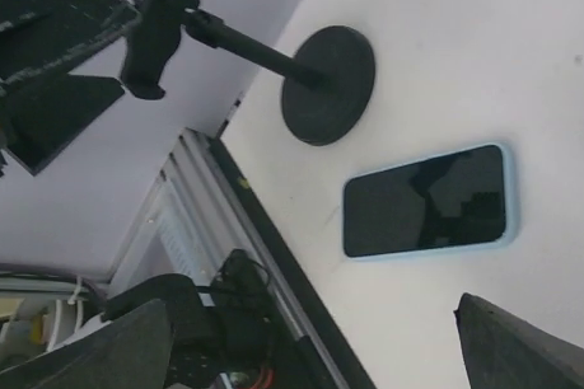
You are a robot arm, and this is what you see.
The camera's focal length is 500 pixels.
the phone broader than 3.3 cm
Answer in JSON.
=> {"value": true}
